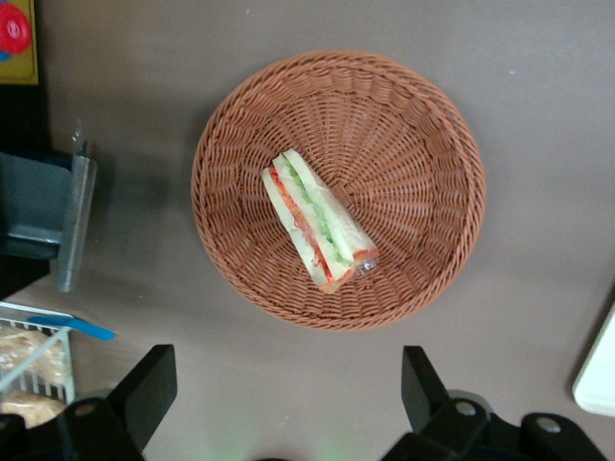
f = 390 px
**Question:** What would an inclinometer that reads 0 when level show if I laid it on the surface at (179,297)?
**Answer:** 0 degrees

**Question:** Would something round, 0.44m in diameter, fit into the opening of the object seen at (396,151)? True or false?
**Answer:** False

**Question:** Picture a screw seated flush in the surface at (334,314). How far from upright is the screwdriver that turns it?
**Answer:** 64 degrees

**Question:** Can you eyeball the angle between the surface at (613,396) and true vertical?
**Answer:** 87 degrees

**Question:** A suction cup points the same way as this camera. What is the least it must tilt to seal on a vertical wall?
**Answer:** 67 degrees

